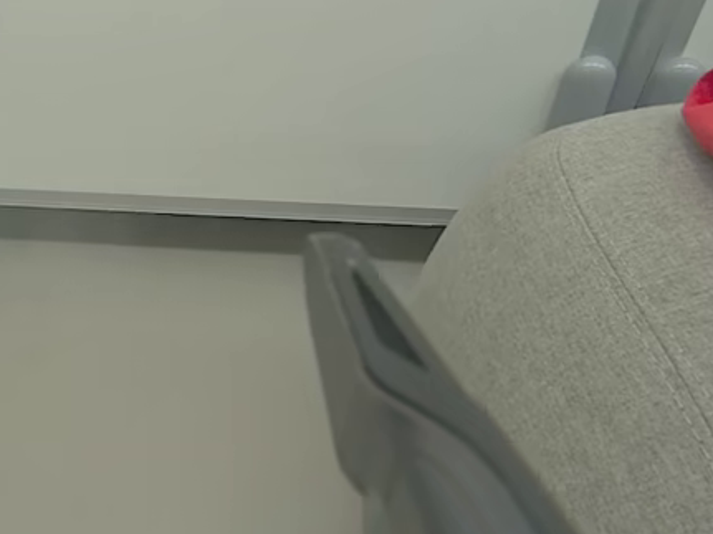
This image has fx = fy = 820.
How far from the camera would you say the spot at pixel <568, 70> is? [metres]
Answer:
Depth: 0.712 metres.
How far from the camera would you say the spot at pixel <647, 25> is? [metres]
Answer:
Depth: 0.702 metres.
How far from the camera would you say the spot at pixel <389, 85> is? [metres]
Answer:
Depth: 0.703 metres.
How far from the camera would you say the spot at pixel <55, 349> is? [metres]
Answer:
Depth: 0.688 metres.
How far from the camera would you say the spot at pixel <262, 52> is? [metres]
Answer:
Depth: 0.666 metres.
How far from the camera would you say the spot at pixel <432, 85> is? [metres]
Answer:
Depth: 0.708 metres.
